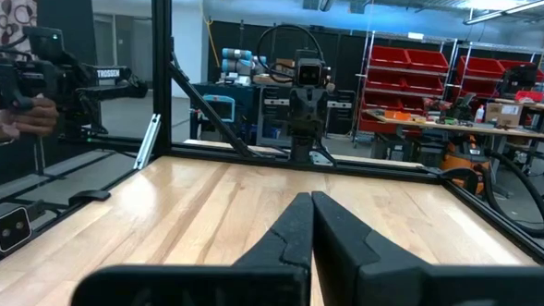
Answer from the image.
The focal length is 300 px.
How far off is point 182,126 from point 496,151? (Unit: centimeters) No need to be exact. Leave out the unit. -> 351
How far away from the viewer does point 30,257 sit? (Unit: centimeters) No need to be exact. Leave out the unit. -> 36
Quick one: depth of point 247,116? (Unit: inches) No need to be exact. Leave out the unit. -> 104
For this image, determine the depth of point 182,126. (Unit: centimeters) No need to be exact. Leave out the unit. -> 373
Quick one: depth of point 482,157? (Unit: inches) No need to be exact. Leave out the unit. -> 109
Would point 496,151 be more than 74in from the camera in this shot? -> Yep.
